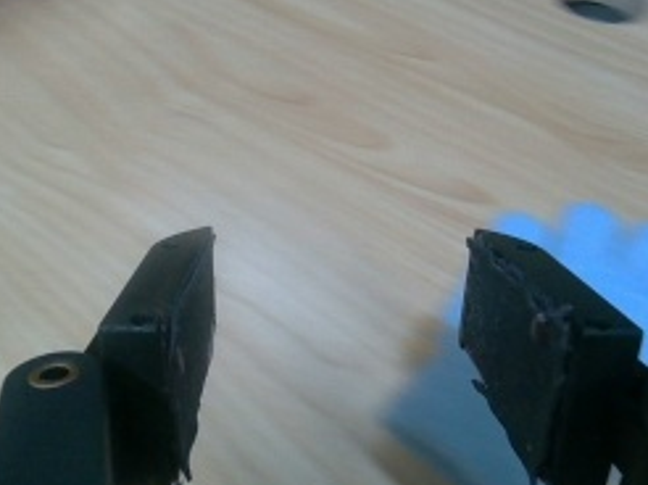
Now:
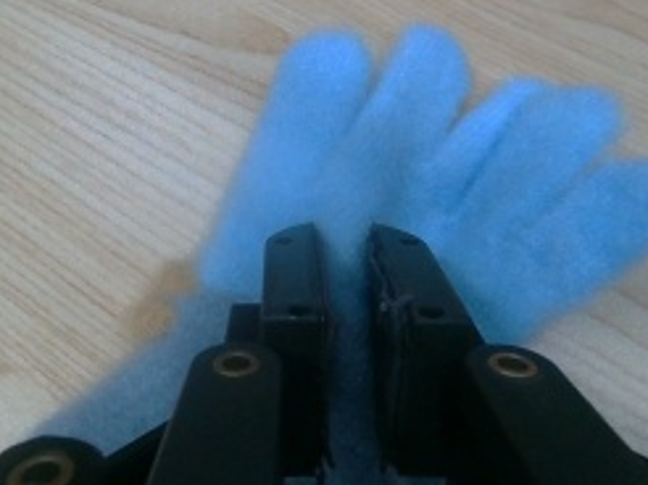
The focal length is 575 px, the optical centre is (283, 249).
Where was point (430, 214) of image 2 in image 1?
hidden
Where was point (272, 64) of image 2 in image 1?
[478, 208]
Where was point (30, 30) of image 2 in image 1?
[330, 179]
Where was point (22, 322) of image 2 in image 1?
[344, 340]
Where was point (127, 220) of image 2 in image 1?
[400, 289]
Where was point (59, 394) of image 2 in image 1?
[369, 381]
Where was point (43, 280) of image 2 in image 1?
[354, 318]
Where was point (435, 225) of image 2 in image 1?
hidden
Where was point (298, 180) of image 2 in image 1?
hidden
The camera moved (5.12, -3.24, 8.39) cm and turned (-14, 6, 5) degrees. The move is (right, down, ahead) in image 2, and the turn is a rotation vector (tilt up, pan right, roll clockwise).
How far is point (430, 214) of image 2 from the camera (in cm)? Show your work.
In image 1: hidden, so can't triangulate
Depth: about 10.4 cm
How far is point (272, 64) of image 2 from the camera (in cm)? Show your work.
In image 1: (478, 208)
Lens distortion: small
Corrected for the turn = (478, 208) rotated by (14, -6, -5) degrees = (410, 50)
Shift in x = 410 - 272 = 138 px
Pixels from centre = 410 - 283 = 127 px
Depth = (focal length * move right - pixels from centre * move ahead) / shift = (575 * 5.12 - 127 * 8.39) / 138 = (2944 - 1065.53) / 138 = 1878.47 / 138 = 13.6 cm
